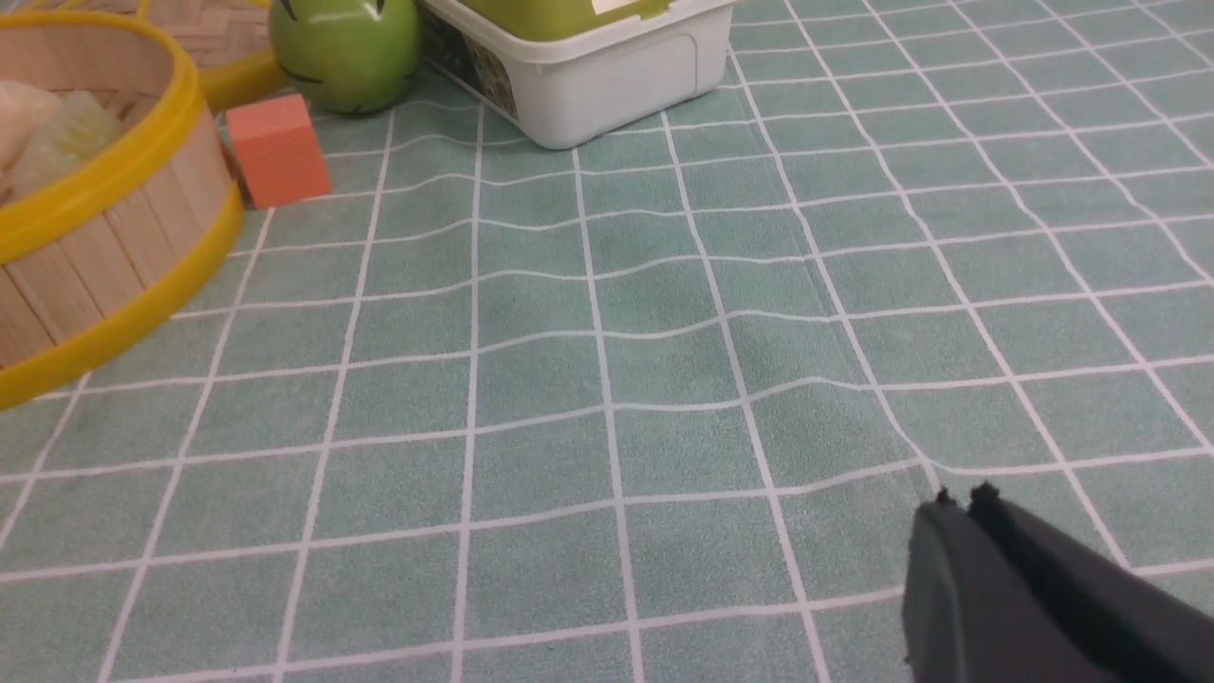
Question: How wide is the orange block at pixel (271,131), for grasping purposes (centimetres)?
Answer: 3.5 cm

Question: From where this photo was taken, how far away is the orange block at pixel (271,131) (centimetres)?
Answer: 38.3 cm

